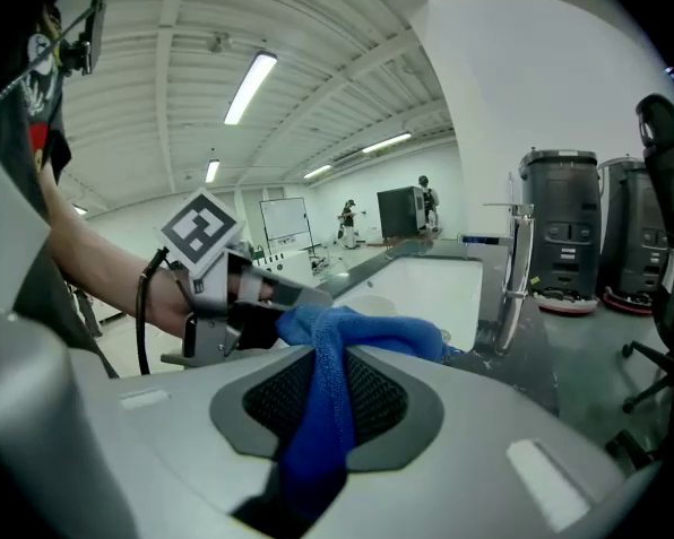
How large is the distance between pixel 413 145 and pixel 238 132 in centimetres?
405.4

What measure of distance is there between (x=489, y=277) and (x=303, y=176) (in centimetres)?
541.8

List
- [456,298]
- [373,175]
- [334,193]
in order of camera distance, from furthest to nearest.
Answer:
1. [334,193]
2. [373,175]
3. [456,298]

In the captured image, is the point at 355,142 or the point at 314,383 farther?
the point at 355,142

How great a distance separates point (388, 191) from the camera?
160.1 centimetres

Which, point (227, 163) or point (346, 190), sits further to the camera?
point (346, 190)

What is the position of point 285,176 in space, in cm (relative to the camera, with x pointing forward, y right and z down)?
(472.5, -158.2, -285.8)

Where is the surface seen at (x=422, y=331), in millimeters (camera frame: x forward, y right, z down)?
(117, 64, 47)

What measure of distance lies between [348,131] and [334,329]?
14.541 feet

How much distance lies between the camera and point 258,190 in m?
4.814

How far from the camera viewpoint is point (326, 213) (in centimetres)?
532.4

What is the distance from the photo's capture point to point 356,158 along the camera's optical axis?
432.1 centimetres

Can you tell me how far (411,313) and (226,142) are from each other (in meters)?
4.033

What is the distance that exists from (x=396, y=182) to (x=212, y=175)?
15.209 feet

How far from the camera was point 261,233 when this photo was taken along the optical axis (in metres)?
5.039

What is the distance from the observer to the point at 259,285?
0.143m

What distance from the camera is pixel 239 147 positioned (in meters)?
2.789

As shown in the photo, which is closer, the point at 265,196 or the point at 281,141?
the point at 281,141

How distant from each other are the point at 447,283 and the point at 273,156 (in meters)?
4.673

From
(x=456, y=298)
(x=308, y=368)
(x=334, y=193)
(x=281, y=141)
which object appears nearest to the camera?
(x=308, y=368)

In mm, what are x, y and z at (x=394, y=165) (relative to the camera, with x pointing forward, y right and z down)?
(4079, 1569, -2821)

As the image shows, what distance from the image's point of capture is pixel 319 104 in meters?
1.917

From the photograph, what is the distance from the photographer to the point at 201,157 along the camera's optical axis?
102.19 inches
